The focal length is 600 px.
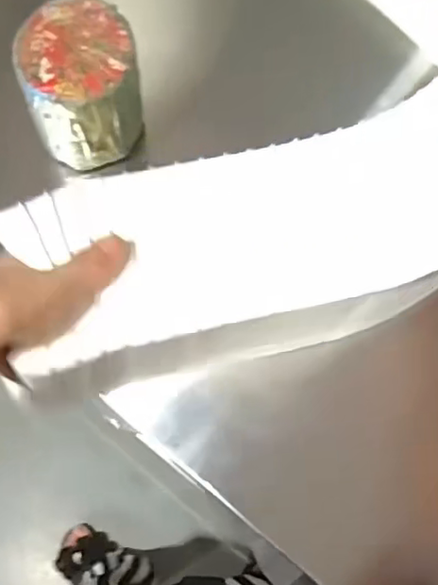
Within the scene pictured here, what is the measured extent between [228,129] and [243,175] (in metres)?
0.580

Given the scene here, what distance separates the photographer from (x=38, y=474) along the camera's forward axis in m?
1.396

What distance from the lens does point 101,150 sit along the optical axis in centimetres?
53.6

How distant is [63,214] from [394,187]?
0.221 metres

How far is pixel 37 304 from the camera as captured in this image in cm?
35.1

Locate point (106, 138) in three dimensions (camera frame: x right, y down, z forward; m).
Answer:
(-0.091, -0.117, 0.522)

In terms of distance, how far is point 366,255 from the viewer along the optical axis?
419 millimetres

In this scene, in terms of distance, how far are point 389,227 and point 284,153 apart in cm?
8.6

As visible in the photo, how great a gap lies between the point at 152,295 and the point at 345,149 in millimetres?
163

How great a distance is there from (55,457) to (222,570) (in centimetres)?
54.1

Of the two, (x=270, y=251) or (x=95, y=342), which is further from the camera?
(x=270, y=251)

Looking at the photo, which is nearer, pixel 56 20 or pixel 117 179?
pixel 117 179

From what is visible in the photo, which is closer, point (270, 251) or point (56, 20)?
point (270, 251)

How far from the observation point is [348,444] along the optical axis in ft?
2.102

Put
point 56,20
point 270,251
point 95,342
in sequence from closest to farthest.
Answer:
point 95,342
point 270,251
point 56,20

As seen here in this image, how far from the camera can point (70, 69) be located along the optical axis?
1.565 ft

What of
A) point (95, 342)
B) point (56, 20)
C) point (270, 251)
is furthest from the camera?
point (56, 20)

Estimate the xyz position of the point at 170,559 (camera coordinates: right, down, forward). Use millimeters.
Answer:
(-105, 569, 1181)

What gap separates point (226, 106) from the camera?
0.963 m

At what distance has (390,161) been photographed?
0.435m

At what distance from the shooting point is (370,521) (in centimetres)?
60.6

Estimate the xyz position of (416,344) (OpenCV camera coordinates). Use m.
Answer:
(0.211, 0.060, 0.646)

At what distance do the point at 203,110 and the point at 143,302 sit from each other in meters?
0.642
